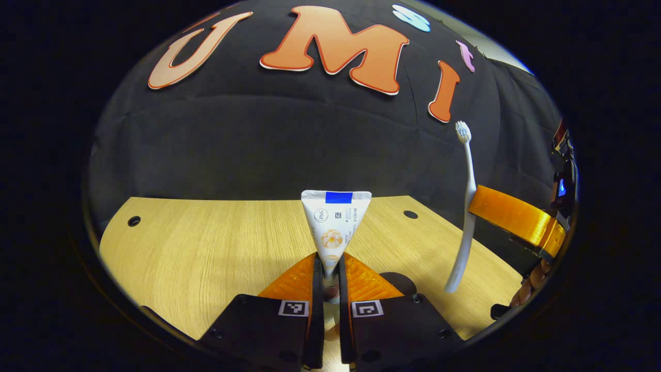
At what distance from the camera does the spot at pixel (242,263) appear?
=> Around 9.5 inches.
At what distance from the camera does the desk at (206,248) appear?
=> Around 9.5 inches.
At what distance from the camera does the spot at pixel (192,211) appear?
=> Around 12.8 inches.
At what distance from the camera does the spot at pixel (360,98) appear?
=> Around 14.8 inches.
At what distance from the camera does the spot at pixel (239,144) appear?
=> Around 13.6 inches.
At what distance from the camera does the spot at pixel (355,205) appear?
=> Around 4.5 inches.
